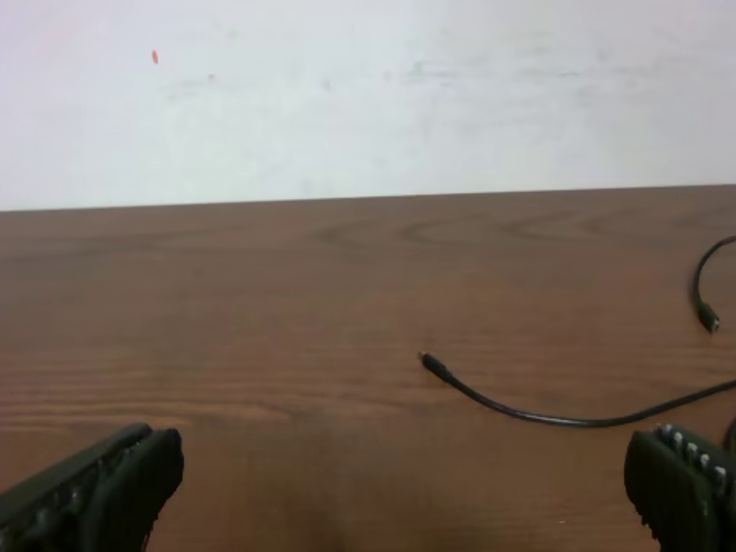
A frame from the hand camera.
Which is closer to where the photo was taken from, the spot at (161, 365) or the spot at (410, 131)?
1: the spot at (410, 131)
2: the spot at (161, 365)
2
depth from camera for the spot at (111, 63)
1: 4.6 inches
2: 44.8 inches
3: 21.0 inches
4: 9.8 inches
3
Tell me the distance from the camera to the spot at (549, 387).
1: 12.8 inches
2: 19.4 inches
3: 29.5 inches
1
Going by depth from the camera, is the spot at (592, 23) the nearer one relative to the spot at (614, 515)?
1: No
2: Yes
1
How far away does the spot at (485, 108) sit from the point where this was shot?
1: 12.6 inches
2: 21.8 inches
2
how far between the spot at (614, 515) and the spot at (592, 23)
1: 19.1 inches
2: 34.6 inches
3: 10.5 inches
1
